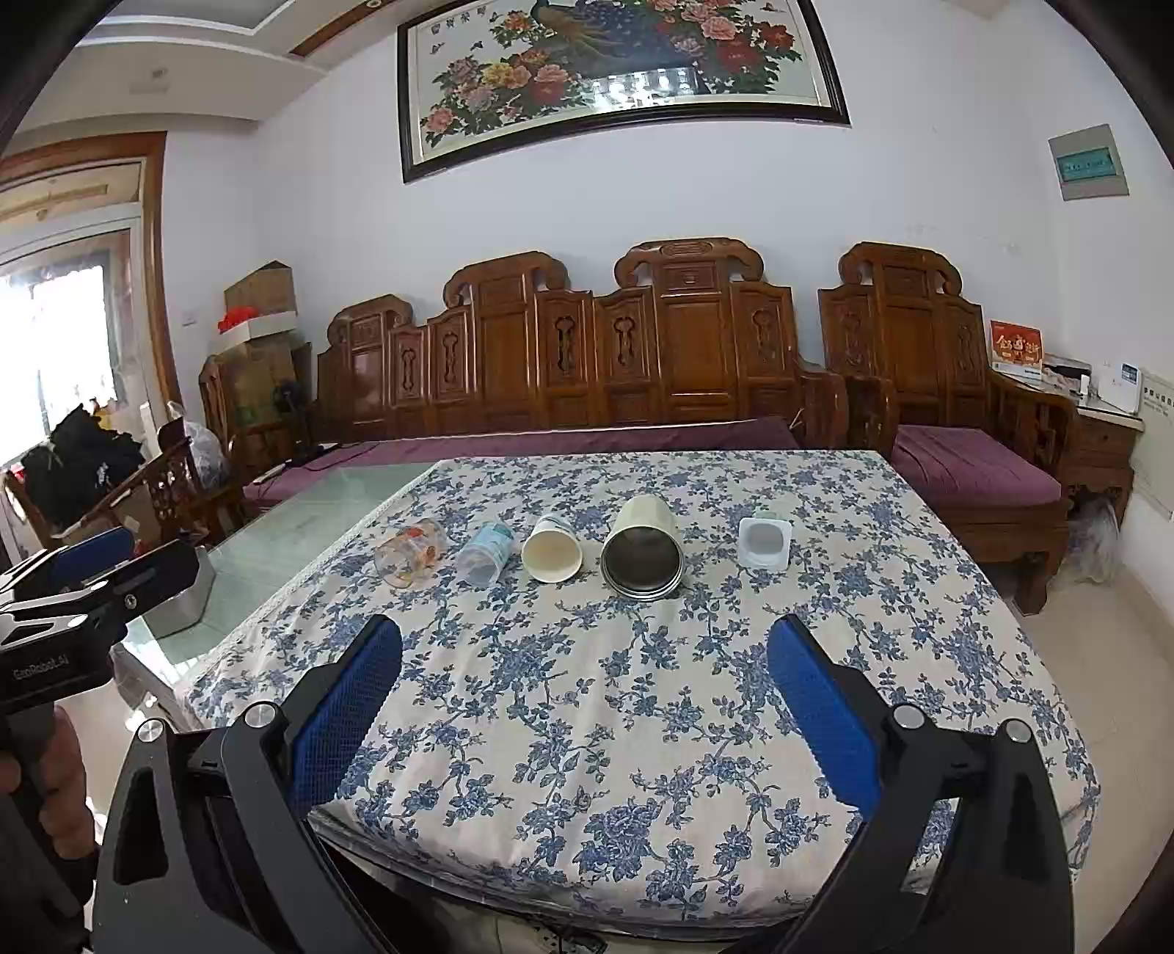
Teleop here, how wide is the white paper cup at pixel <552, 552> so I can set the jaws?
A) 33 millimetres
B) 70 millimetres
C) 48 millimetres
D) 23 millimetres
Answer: B)
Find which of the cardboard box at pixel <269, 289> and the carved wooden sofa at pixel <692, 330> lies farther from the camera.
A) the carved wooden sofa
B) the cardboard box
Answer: B)
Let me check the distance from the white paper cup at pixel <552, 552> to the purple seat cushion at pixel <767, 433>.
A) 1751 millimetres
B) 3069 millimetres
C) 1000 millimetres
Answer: C)
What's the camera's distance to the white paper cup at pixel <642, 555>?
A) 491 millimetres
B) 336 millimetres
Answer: A)
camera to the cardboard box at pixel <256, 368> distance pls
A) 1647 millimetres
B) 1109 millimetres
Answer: A)
